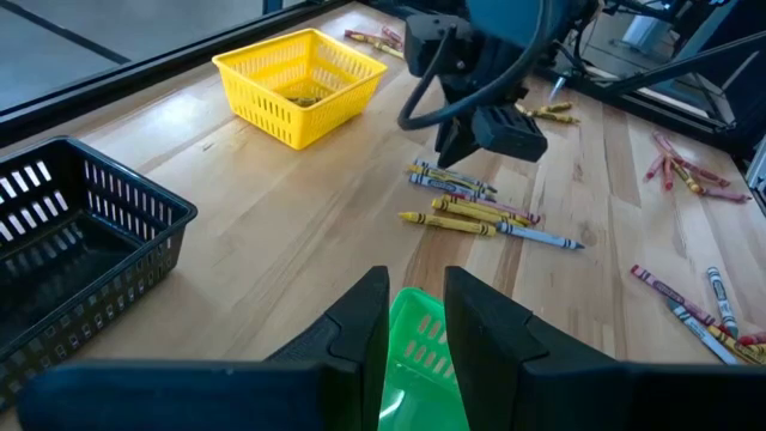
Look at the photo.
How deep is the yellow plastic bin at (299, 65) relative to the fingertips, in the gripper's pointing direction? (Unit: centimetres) 39.9
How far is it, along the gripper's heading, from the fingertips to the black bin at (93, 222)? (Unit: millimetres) 154
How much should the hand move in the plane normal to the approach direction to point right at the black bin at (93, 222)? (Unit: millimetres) left by 214, down by 38
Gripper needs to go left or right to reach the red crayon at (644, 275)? right
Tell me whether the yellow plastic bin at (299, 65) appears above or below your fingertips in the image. above
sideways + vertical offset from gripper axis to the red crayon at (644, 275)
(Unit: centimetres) right by 23.9, down by 12.3
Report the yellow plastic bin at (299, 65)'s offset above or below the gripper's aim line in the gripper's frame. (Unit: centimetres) up by 7.0
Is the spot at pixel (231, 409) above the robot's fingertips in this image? no
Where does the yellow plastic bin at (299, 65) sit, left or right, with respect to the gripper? left
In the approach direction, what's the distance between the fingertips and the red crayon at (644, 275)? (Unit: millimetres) 234
